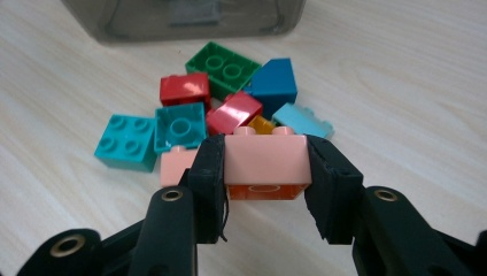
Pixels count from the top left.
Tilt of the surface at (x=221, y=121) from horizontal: 4 degrees
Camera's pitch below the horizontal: 60 degrees
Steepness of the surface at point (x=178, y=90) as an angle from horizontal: 2 degrees
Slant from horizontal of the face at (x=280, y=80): 0 degrees
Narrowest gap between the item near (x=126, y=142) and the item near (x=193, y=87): 1.2 centimeters
